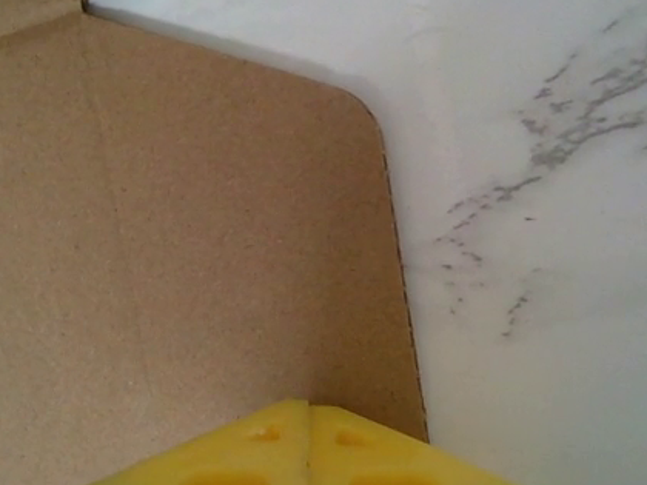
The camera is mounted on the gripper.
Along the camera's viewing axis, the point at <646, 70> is 7.1 cm out.
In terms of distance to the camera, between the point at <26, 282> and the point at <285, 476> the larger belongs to the point at <26, 282>.
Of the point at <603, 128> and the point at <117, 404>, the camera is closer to the point at <603, 128>.
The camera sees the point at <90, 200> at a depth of 10.6 cm.
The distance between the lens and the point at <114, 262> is 10.6 cm.
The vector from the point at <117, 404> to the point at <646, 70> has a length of 10.0 cm.
